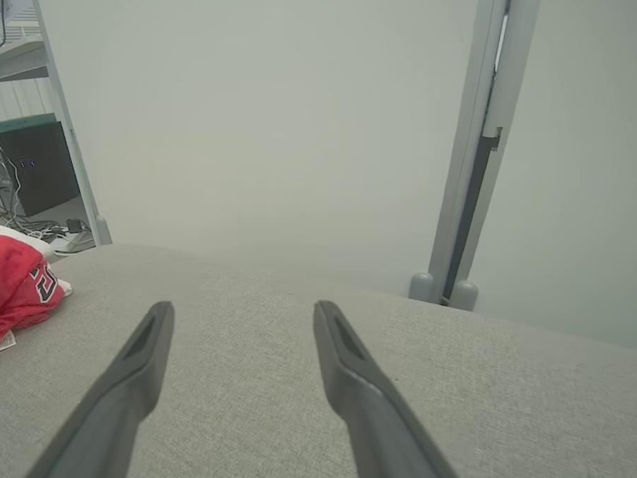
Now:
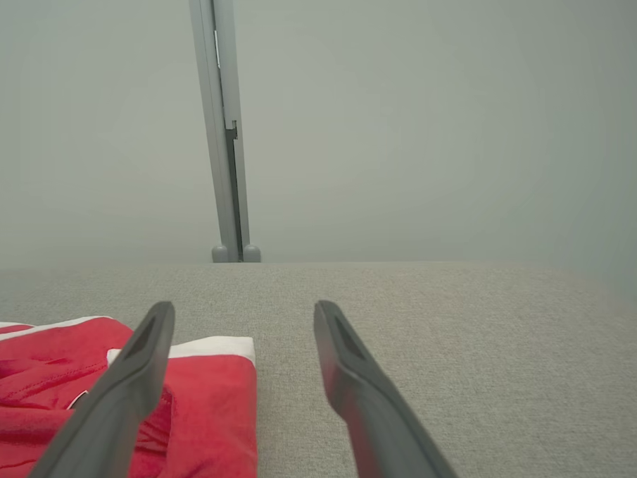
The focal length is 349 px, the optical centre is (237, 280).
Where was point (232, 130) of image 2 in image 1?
[492, 138]
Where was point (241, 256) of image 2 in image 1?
[448, 292]
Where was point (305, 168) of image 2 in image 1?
[589, 201]
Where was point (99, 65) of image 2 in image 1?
[342, 52]
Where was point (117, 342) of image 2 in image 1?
hidden
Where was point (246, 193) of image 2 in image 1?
[485, 219]
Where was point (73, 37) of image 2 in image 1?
[321, 19]
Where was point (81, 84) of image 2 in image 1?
[315, 73]
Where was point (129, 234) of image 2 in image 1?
[319, 239]
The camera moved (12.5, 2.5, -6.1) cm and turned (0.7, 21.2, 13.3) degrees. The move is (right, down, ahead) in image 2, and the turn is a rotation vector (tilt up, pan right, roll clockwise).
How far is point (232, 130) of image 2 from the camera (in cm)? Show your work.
In image 1: (492, 138)
Lens distortion: too large to triangulate
Depth ~ 67.1 cm
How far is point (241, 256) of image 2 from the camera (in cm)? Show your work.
In image 1: (448, 292)
Lens distortion: small
With the camera's turn undone = (448, 292) rotated by (-0.7, -21.2, -13.3) degrees = (297, 266)
Parallax in x = 297 - 241 = 56 px
Pixels from centre = 297 - 237 = 60 px
Depth = (focal length * move right - pixels from centre * move ahead) / parallax = (349 * 12.5 - 60 * (-6.1)) / 56 = (4362.5 - (-366)) / 56 = 4728.5 / 56 = 84.4 cm
